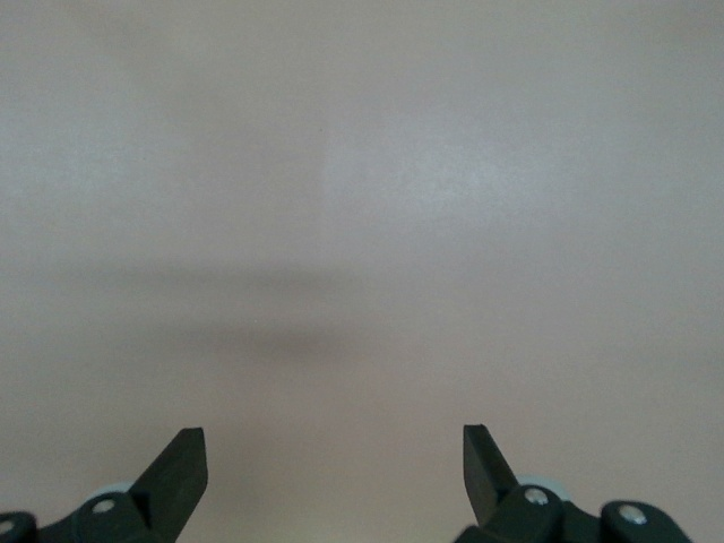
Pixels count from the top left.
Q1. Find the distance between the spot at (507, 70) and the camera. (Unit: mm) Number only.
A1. 559

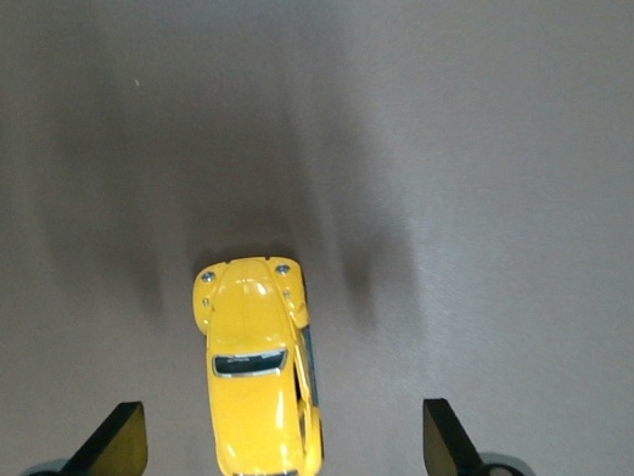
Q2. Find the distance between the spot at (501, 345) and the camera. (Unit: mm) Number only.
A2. 214

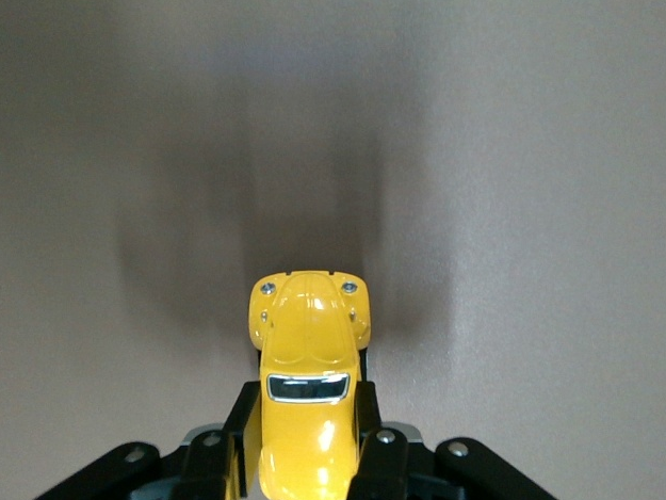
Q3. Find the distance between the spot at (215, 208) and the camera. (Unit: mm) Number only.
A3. 169

